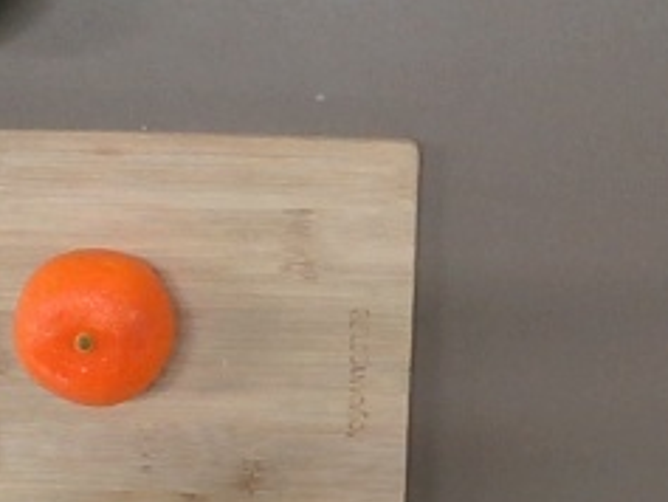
The orange at [94, 308] less wide than 15cm? Format: JSON
Answer: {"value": true}
Find the distance between the orange at [94, 308] and the camera. Use cm. Format: JSON
Answer: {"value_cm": 49.8}
How far is the orange at [94, 308] from the cutting board at [252, 475], in cm? Format: JSON
Answer: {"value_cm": 13.3}
